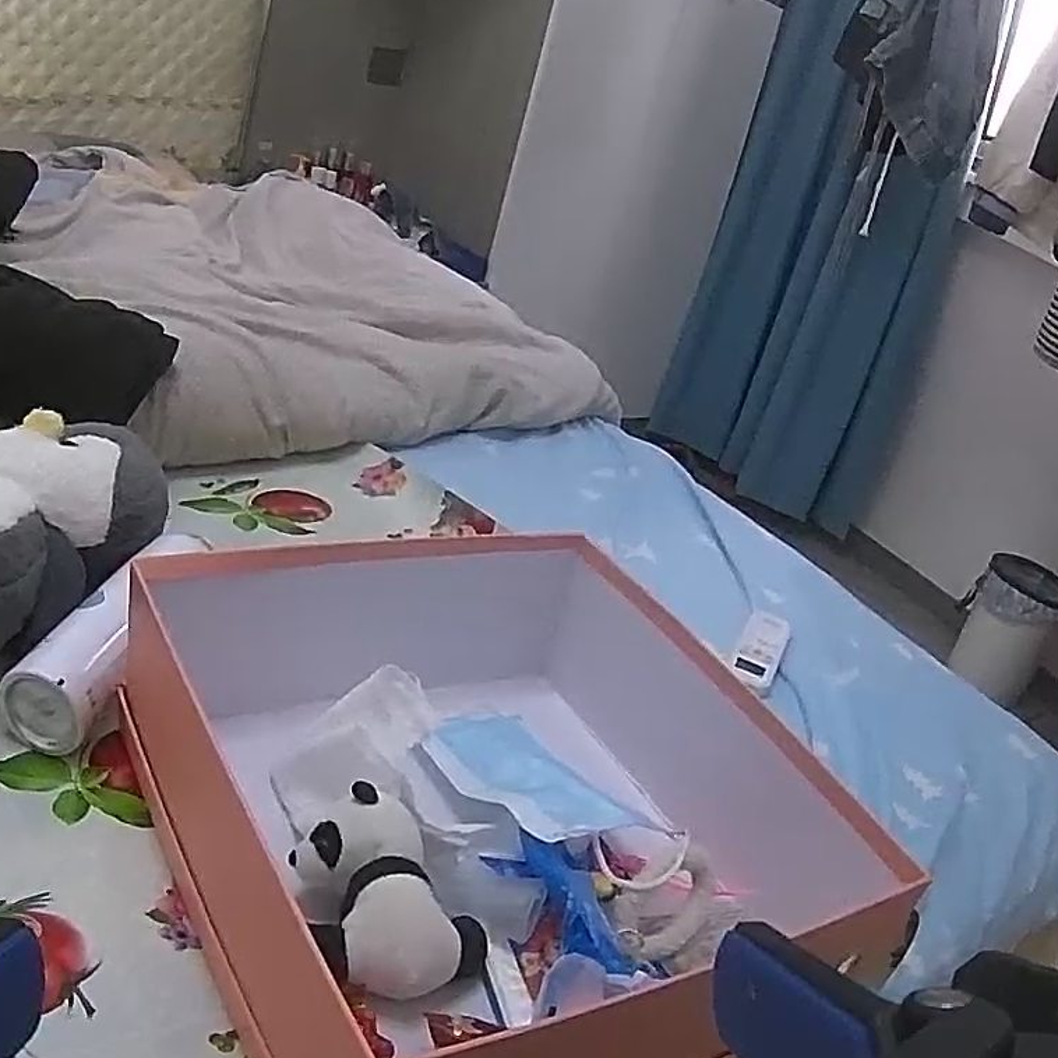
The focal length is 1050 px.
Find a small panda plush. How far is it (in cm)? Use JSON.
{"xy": [387, 942], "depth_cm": 48.4}
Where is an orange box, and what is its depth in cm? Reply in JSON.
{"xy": [247, 646], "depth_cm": 63.5}
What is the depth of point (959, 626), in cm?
224.6
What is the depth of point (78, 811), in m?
0.576
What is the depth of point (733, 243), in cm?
242.0
